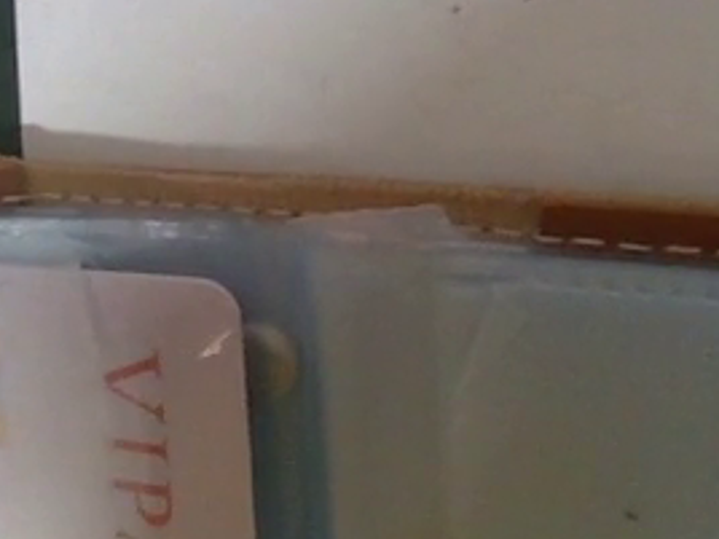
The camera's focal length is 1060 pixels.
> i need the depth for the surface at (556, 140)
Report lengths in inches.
Around 3.1 in.
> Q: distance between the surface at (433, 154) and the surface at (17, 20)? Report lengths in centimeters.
Around 3.7 cm.
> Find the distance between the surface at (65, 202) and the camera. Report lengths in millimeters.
Around 90 mm.
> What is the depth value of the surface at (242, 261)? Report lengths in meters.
Around 0.080 m.
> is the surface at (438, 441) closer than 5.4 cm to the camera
No.
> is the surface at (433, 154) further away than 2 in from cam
Yes.
